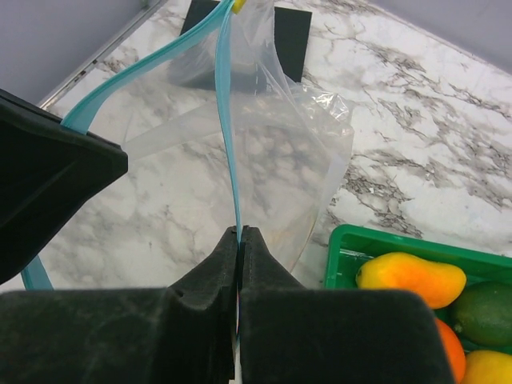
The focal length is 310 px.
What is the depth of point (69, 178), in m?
0.126
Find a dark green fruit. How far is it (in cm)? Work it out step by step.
Position in the image: (481, 314)
Edges: (480, 283), (480, 344)
Size in the image = 344 - 283 = 61 px
True size ≈ 6.3 cm
Distance = focal length × true size / size in the image = 310 × 6.3 / 61 = 32.0 cm
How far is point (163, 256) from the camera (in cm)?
39.7
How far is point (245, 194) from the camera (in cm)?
42.0
